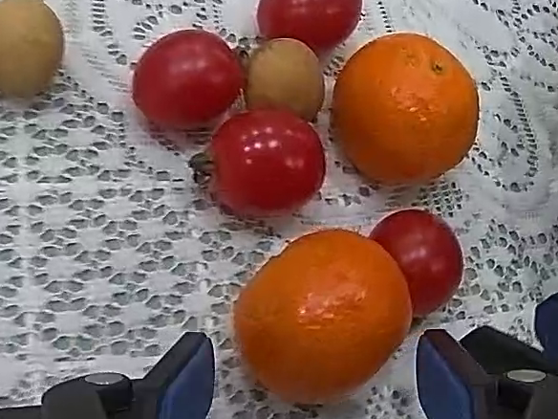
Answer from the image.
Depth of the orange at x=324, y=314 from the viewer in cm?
about 15.6 centimeters
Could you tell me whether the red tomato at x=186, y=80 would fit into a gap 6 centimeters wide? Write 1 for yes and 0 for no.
1
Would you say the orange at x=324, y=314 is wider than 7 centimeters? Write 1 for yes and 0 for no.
0
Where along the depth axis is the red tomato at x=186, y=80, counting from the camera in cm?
about 19.1 centimeters
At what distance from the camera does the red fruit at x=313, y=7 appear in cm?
about 21.9 centimeters
